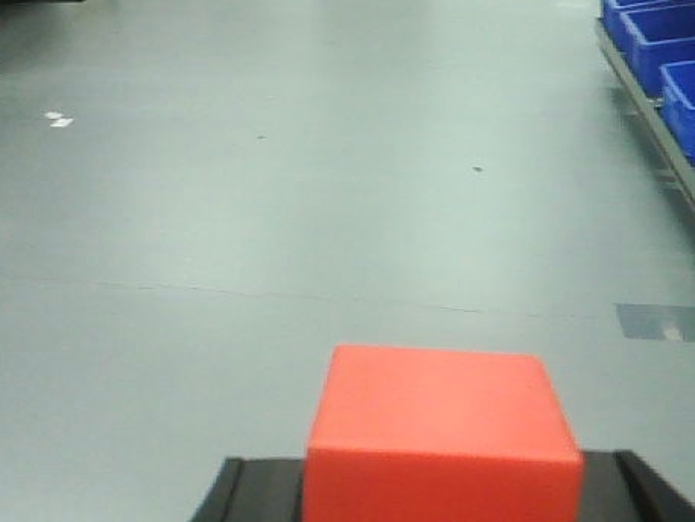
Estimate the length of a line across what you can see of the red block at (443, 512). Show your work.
Real size ≈ 3.6 cm
Endpoints: (304, 505), (573, 520)
Apparent size = √((573 − 304)² + (520 − 505)²) = 269 px
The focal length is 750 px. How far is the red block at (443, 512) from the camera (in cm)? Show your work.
Depth = focal length × real size / apparent size = 750 × 3.6 / 269 = 10.0 cm
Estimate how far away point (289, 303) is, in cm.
176.0
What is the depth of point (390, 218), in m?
2.08
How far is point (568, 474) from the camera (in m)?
0.10
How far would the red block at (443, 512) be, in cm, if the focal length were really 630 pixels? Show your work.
Depth = focal length × real size / apparent size = 630 × 3.6 / 269 = 8.4 cm
